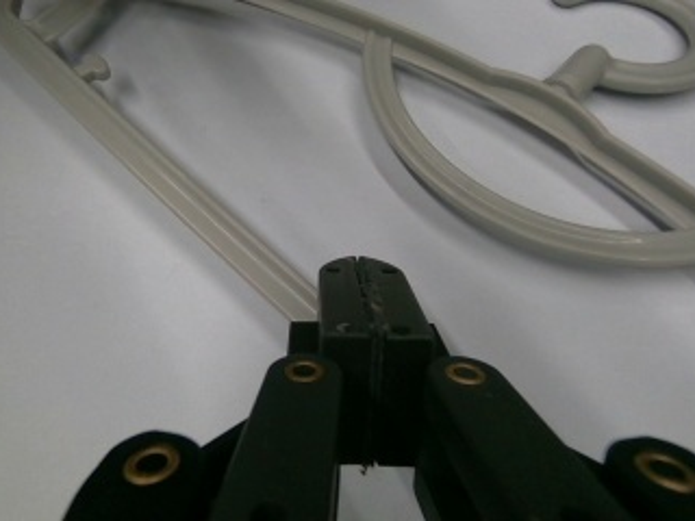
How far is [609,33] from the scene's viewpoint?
185mm

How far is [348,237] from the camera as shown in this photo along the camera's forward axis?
0.141 meters

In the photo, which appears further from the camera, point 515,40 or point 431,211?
point 515,40

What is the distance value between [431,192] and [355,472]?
0.284 feet

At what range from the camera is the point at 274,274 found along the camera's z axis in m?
0.128

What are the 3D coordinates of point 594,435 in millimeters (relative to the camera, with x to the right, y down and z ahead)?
(58, 42, 117)

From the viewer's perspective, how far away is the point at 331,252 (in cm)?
13.8

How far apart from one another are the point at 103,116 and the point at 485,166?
129 mm

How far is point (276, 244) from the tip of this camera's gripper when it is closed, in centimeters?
3.5

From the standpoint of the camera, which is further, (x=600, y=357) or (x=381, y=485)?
(x=600, y=357)

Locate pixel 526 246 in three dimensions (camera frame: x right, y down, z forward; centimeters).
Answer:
(5.1, -0.4, 14.0)

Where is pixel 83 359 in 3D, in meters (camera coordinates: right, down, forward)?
(-0.071, 0.026, 0.121)

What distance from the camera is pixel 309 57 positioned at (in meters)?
0.174

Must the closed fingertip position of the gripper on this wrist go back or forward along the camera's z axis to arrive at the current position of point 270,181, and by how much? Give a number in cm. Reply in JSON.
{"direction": "forward", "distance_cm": 3.6}

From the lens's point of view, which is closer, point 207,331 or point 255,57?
point 207,331

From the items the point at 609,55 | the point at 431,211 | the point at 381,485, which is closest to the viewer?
the point at 381,485

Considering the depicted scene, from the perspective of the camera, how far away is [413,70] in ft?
0.559

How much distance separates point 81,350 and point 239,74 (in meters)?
0.109

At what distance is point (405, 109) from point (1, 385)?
144mm

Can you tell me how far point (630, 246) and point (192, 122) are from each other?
14.0 centimetres

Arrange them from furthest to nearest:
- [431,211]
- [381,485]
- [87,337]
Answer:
[431,211] → [87,337] → [381,485]

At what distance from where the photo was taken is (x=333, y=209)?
14.5cm

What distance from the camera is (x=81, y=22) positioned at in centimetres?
17.9

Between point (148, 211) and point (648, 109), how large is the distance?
169 mm

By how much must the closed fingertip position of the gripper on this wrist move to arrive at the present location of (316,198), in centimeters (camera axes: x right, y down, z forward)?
(-1.0, -2.6, 3.4)

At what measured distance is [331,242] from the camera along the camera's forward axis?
0.140 metres

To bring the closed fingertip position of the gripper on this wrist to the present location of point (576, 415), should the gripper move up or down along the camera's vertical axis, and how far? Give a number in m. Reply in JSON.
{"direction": "down", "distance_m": 0.032}
